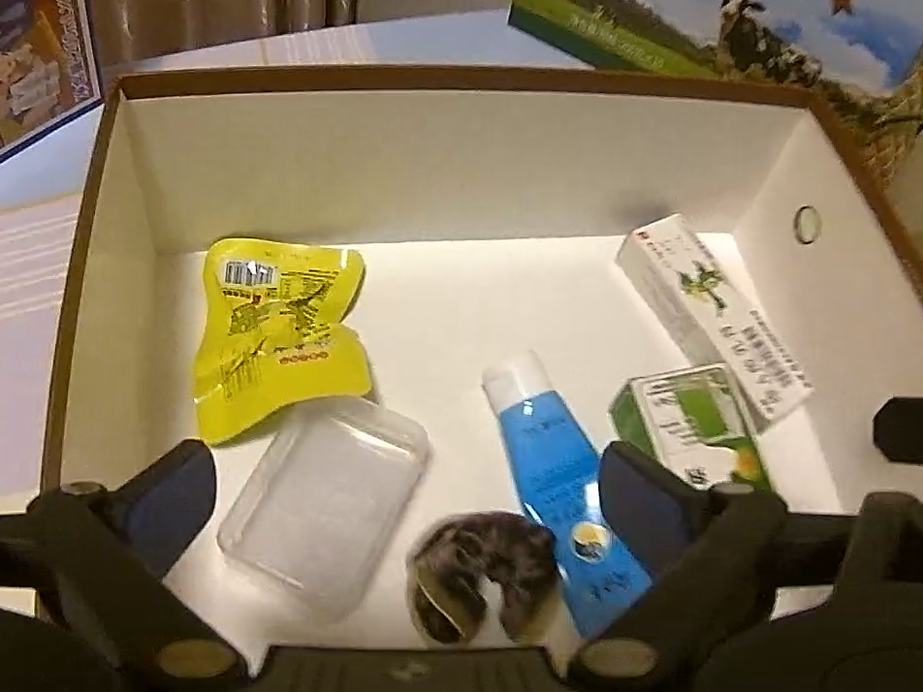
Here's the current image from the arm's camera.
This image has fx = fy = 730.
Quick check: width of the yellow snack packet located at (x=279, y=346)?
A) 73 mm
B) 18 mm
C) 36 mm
A
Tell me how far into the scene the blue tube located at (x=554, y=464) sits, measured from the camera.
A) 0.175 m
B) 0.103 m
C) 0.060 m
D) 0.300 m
D
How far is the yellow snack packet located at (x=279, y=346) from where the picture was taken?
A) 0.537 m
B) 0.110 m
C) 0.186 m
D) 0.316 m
D
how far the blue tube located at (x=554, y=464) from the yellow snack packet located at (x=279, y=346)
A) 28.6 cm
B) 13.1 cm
B
